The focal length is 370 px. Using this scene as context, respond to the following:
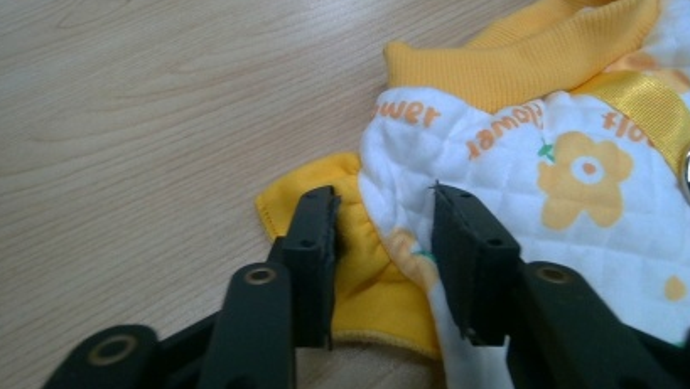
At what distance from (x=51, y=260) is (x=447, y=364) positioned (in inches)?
4.60

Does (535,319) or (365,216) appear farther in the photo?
(365,216)

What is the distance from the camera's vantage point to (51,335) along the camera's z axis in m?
0.101

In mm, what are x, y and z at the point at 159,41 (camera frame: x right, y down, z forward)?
(-75, -63, 149)

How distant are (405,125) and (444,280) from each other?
0.136 ft

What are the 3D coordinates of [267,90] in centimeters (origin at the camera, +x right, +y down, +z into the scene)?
(-2.9, -3.9, 13.8)

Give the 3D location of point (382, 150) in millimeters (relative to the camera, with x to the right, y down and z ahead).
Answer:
(10, -12, 99)

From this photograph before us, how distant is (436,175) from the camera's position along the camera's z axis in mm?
94

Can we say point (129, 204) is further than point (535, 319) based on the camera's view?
Yes

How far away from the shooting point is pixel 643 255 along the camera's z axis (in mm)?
85

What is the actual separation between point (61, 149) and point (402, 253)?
12.3 cm

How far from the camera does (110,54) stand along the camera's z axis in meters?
0.146

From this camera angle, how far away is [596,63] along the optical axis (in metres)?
0.121

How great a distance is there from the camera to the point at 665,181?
100 mm

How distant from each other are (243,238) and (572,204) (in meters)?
0.090

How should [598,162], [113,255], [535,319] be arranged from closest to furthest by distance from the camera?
[535,319]
[598,162]
[113,255]

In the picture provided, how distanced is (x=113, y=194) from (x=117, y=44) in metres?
0.069

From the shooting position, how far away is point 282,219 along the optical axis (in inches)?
3.93

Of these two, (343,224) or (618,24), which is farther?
(618,24)

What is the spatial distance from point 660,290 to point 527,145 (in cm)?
4.5

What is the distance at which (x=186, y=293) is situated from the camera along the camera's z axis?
0.349 feet

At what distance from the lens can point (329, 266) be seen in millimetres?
78

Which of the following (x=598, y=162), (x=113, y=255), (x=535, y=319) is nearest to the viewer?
(x=535, y=319)
